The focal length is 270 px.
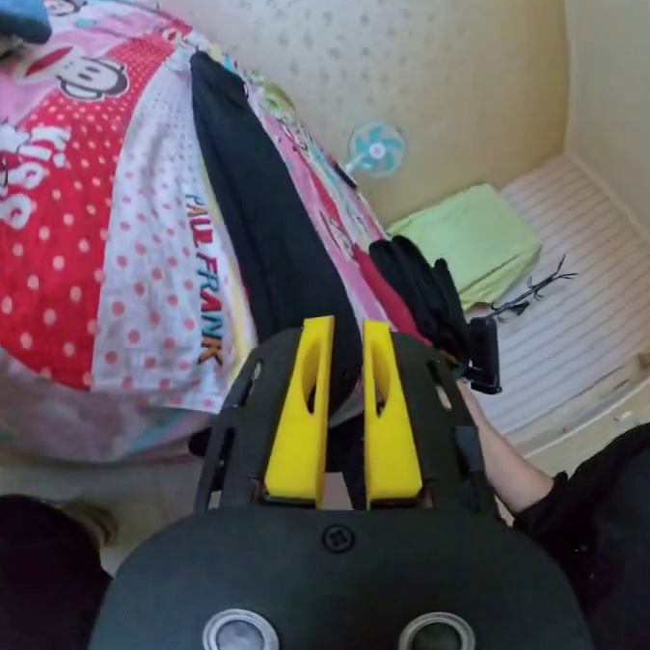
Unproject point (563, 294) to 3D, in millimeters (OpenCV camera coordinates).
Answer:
(2184, -289, 1877)

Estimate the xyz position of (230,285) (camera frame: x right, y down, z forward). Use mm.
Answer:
(-89, -36, 246)

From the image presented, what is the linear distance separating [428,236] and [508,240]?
28.48 inches

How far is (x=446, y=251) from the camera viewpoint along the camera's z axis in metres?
2.130

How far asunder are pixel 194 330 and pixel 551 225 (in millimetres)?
3103

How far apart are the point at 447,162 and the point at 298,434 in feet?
8.405

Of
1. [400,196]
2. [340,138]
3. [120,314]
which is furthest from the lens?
[400,196]

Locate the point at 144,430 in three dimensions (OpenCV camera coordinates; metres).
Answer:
(-0.156, 0.088, 0.194)

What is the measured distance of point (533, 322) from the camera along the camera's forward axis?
6.618 ft

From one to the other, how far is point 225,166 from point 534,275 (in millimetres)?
2688

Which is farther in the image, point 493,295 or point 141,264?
point 493,295

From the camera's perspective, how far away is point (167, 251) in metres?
0.200

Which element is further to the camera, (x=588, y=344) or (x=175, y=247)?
(x=588, y=344)

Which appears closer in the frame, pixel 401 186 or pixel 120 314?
pixel 120 314

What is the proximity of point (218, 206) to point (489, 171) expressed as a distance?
9.309 ft

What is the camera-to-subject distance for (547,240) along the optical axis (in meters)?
1.997

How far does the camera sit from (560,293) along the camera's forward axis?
74.63 inches

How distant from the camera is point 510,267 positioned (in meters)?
1.922

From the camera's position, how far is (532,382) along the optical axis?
1.975 metres

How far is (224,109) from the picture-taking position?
0.427 meters

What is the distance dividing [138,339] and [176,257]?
79mm

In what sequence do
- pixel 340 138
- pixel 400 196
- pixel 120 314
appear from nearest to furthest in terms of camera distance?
pixel 120 314, pixel 340 138, pixel 400 196

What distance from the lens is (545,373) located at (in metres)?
1.917
